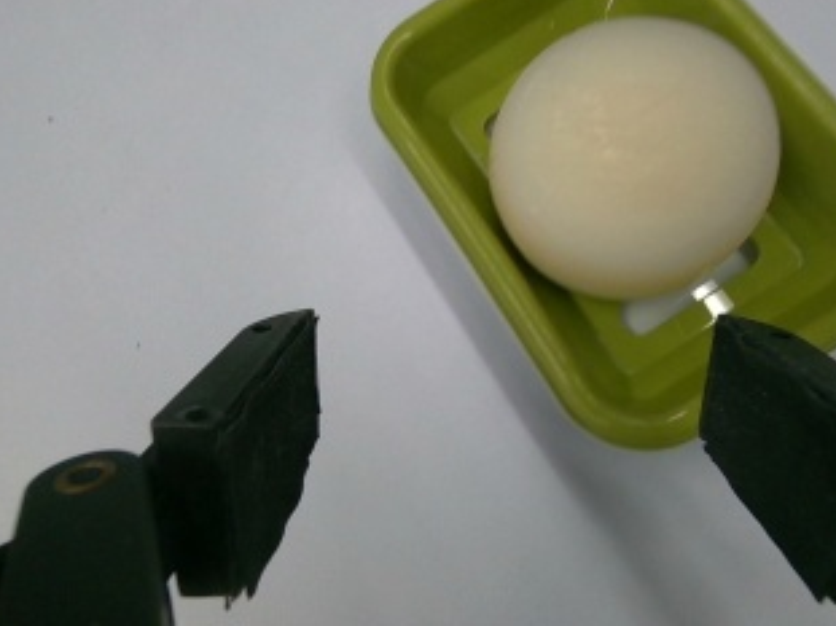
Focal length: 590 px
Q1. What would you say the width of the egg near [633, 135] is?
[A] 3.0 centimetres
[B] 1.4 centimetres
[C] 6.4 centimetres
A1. C

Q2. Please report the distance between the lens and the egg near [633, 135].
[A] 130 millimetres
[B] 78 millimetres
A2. A

